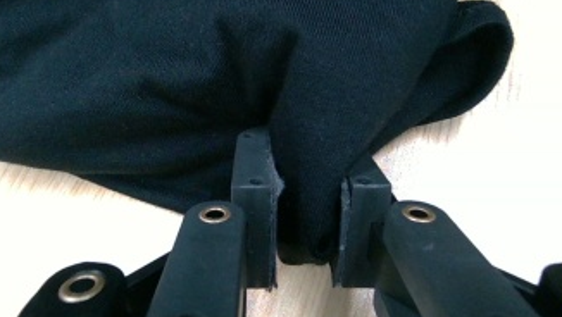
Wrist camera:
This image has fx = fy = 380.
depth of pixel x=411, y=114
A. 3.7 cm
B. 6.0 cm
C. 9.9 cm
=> C
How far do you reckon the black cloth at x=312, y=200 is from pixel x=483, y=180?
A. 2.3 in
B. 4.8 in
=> A
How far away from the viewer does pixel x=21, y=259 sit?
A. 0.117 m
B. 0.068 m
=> A
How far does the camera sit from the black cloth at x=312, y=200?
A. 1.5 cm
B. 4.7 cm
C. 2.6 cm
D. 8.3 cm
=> D
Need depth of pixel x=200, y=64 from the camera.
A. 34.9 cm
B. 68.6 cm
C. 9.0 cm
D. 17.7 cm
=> C
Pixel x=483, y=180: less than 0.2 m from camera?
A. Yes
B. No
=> A
